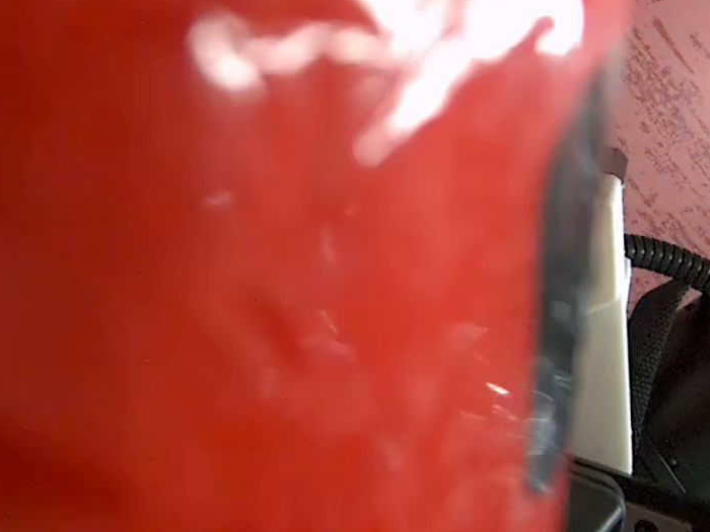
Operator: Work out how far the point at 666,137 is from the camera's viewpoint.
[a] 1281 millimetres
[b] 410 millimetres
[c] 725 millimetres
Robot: [c] 725 millimetres
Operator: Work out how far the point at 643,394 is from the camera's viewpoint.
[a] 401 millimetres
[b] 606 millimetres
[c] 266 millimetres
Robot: [c] 266 millimetres
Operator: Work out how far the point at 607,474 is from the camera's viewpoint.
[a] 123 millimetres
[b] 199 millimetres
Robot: [b] 199 millimetres
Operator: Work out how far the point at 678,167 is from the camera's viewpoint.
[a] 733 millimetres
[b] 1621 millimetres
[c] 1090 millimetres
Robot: [a] 733 millimetres
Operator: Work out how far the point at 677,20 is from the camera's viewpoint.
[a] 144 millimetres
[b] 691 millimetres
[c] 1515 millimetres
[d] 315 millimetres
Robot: [b] 691 millimetres
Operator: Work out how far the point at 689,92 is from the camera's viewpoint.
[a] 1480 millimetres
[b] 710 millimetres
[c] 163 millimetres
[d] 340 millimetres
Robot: [b] 710 millimetres
